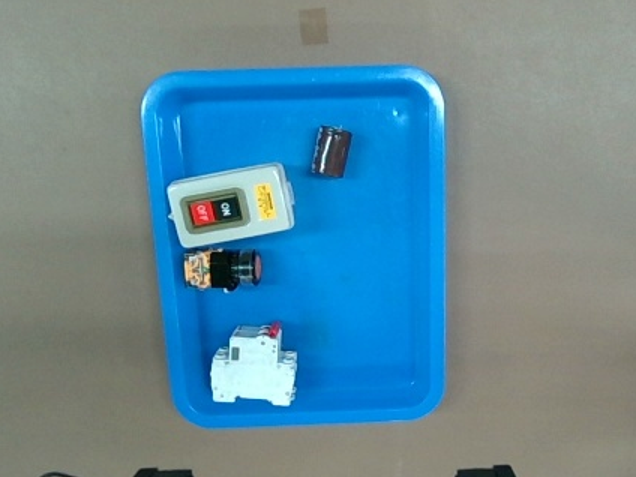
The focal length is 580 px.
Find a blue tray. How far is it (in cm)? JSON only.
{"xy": [351, 284], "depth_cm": 56.9}
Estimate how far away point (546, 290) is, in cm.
57.7
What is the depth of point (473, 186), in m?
0.551
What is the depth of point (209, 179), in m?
0.492
